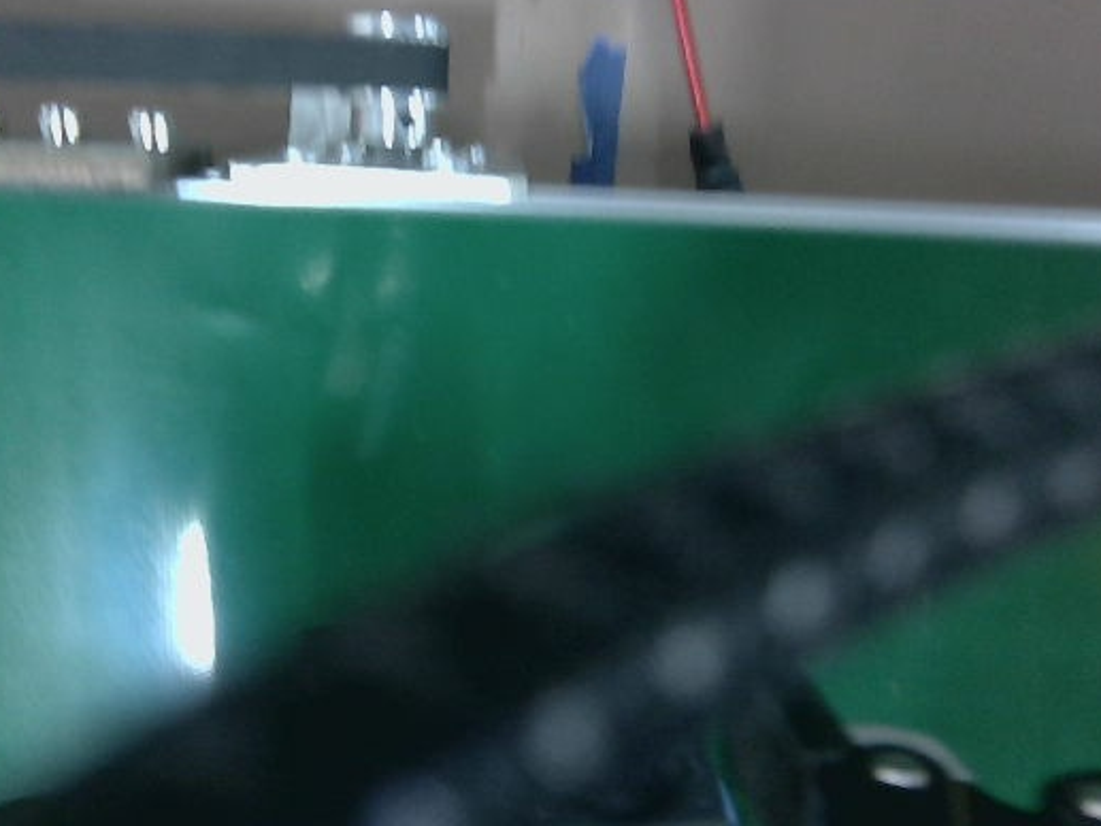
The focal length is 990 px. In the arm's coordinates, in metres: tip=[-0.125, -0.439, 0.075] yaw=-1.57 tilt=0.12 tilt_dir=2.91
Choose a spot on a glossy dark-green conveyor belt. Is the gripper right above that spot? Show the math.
Glossy dark-green conveyor belt: pixel (96, 443)
Going straight down, the gripper lands at: (529, 639)
Error right in the image ≈ -0.071 m
Error up in the image ≈ 0.037 m
Image right, in the arm's axes = (cos(yaw), sin(yaw)) = (cos(-1.57), sin(-1.57)) = (0.001, -1.000)
Image up, in the arm's axes = (-sin(yaw), cos(yaw)) = (1.000, 0.001)
Move = error right × image right + error up × image up = -0.071 × (0.001, -1.000) + 0.037 × (1.000, 0.001) = (0.037, 0.071) m
Target = tip + move = (-0.125, -0.439) + (0.037, 0.071) = (-0.088, -0.368) m
Distance to move = √(0.037² + 0.071²) = 0.080 m
Lined up (within 0.02 m)? 0.080 ≥ 0.02, so no
